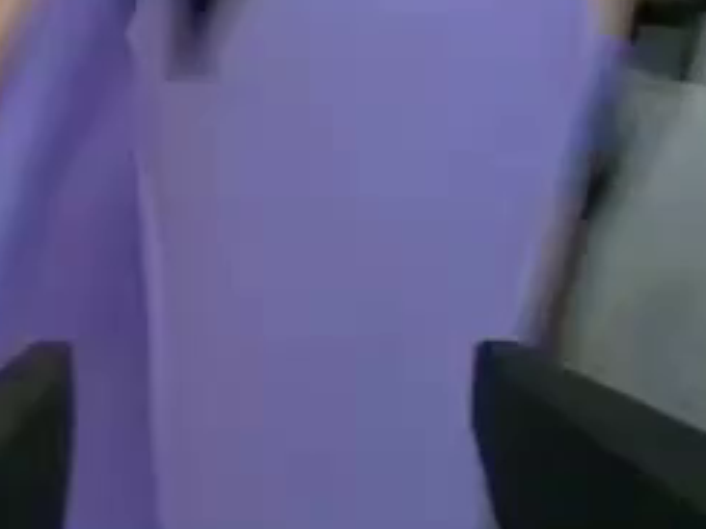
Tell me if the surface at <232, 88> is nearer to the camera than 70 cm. yep
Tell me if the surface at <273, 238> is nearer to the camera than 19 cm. nope
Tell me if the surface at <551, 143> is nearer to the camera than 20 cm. nope
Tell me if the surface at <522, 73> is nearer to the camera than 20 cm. nope
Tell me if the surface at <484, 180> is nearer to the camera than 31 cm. nope
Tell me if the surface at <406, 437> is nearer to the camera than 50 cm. yep
